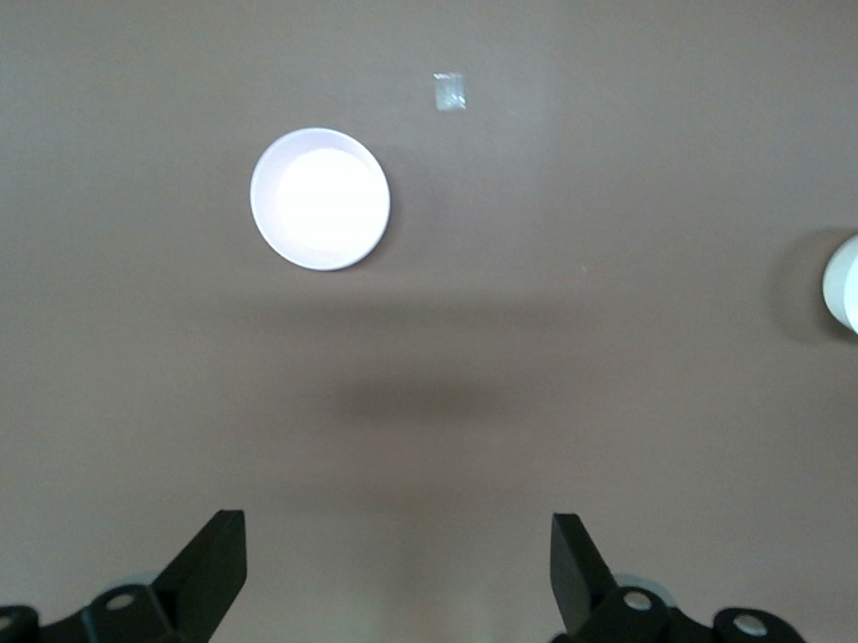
<question>fingertips to the pink bowl located at x=321, y=200, full move in tool frame pls
Roughly is fine.</question>
<answer>The fingertips need to go 4 inches to the left, 6 inches up and 13 inches forward.</answer>
